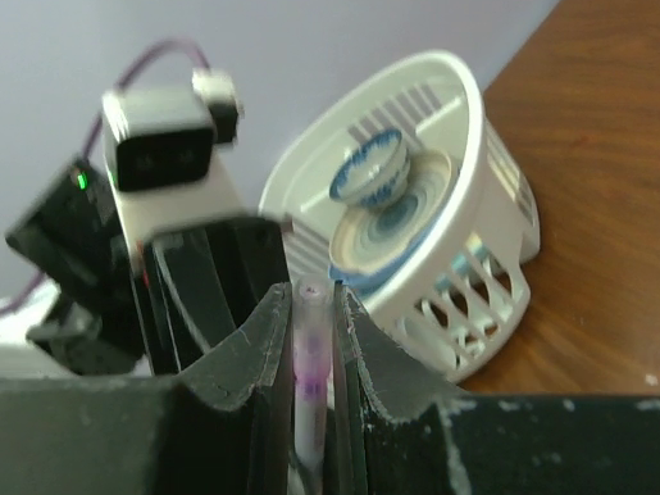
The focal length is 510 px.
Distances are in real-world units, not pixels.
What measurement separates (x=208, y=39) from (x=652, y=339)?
59.3cm

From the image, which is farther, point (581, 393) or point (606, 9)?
point (606, 9)

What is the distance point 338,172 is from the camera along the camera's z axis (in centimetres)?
67.5

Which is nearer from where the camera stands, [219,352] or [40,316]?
[219,352]

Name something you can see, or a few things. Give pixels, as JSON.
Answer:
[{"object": "clear cap", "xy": [310, 349]}]

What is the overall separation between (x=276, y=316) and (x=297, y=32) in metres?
0.650

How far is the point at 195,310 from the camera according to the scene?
203 mm

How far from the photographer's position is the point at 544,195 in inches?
21.52

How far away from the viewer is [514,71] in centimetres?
73.1

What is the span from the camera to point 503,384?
0.451 metres

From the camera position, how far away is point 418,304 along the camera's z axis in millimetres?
422

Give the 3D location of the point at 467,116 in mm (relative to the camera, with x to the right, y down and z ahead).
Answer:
(158, -152, 582)

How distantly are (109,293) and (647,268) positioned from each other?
1.346 ft

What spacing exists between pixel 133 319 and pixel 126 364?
0.030m

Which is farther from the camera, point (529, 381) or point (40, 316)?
point (529, 381)

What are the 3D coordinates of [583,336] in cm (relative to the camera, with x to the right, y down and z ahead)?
(21.0, 7.4, 42.1)

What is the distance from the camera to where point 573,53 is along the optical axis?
65.2 cm

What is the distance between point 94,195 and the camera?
0.268 meters
